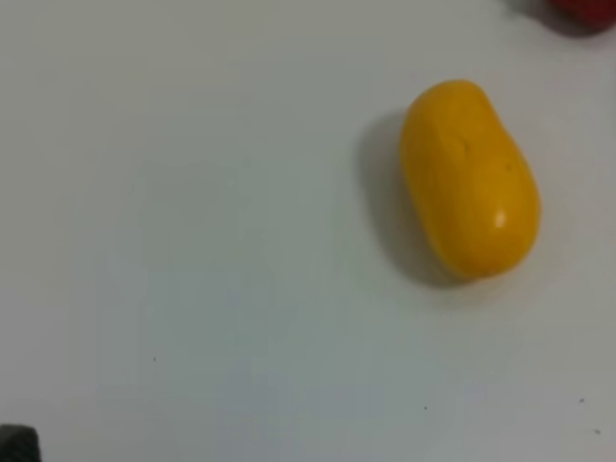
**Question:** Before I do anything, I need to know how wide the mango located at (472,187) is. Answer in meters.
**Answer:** about 0.057 metres

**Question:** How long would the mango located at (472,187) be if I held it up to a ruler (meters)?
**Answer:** about 0.102 metres

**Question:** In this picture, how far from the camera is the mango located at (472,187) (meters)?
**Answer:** about 0.358 metres

